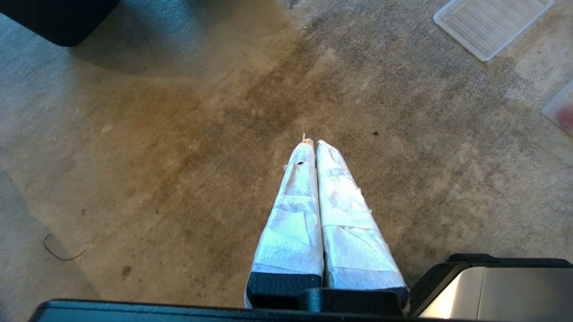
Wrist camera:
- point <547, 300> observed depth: 36 centimetres.
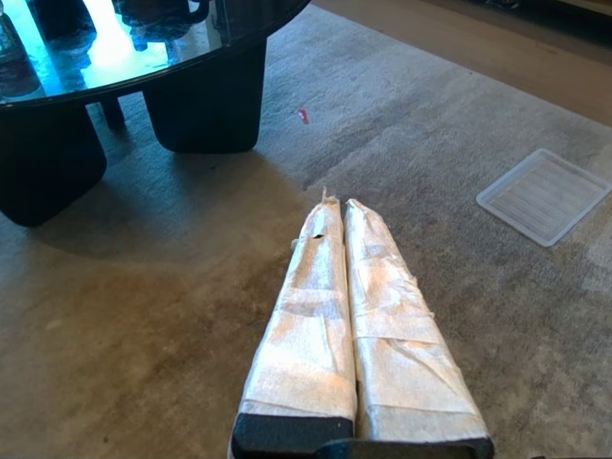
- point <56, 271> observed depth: 90 centimetres.
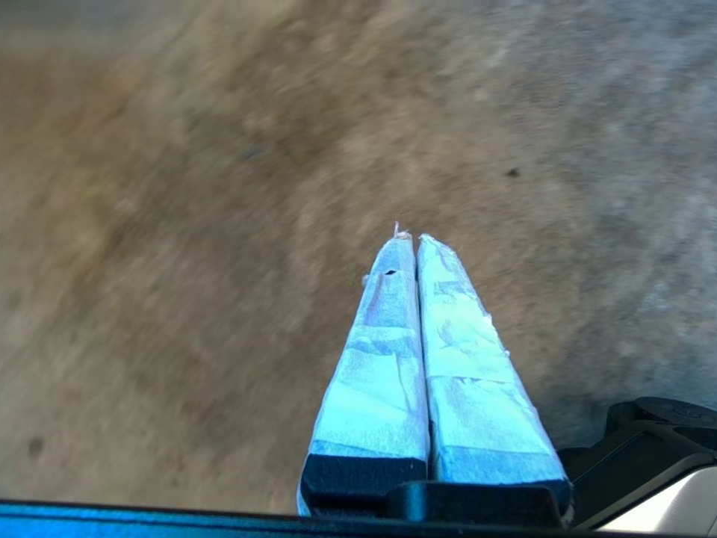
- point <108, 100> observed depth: 53 centimetres.
